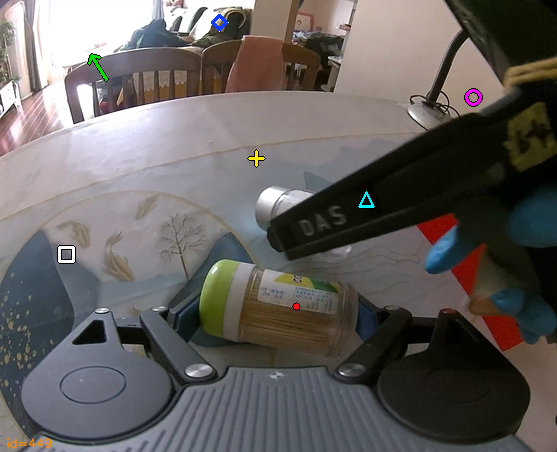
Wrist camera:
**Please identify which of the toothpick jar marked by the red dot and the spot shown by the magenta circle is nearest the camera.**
The toothpick jar marked by the red dot

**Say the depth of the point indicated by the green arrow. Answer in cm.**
193.5 cm

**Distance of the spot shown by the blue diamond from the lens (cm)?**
133.4 cm

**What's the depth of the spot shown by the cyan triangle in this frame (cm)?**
8.0 cm

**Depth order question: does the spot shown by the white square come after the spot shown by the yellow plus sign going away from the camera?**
No

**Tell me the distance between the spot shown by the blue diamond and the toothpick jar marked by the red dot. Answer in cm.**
194.7 cm

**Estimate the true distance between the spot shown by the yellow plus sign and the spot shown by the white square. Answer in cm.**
21.5 cm

